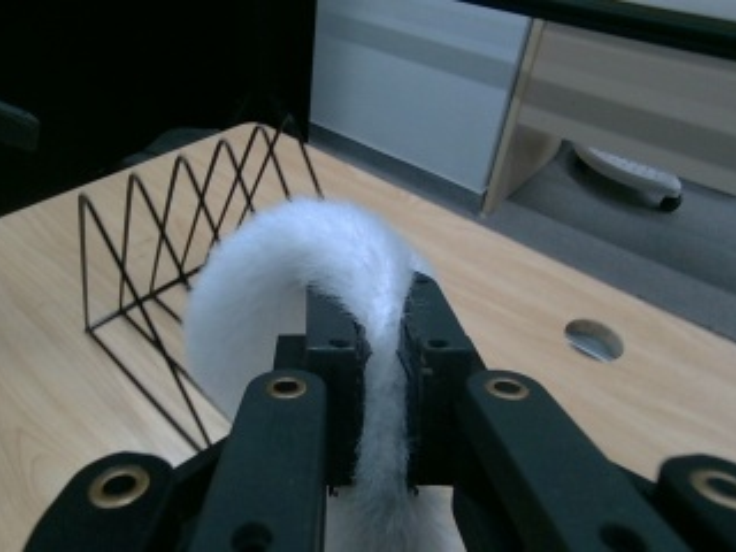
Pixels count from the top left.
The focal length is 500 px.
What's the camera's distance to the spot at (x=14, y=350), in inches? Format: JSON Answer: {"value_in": 15.2}
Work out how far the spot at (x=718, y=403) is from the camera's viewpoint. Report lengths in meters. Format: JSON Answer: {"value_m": 0.419}
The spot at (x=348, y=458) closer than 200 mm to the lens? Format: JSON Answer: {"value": true}
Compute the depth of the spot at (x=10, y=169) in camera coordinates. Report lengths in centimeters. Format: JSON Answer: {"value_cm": 135.4}
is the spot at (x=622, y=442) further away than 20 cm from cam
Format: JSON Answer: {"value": true}
